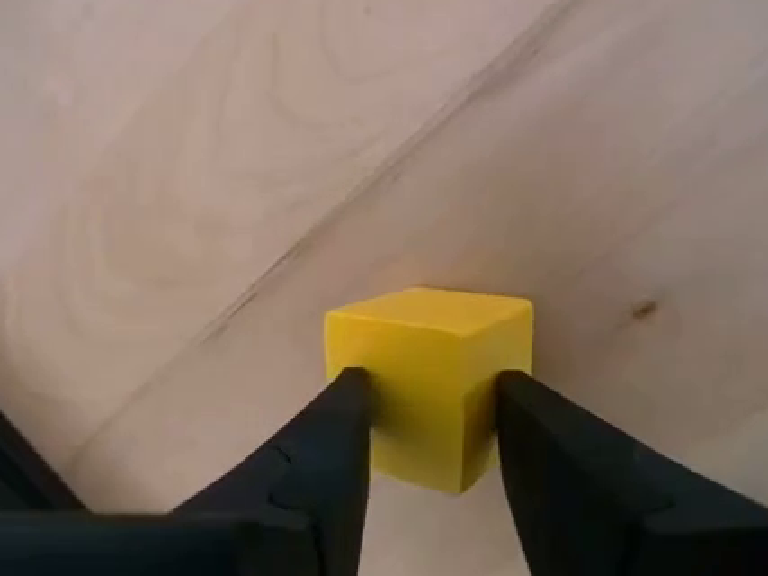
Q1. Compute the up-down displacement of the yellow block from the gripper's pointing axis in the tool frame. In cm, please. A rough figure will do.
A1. 2 centimetres up

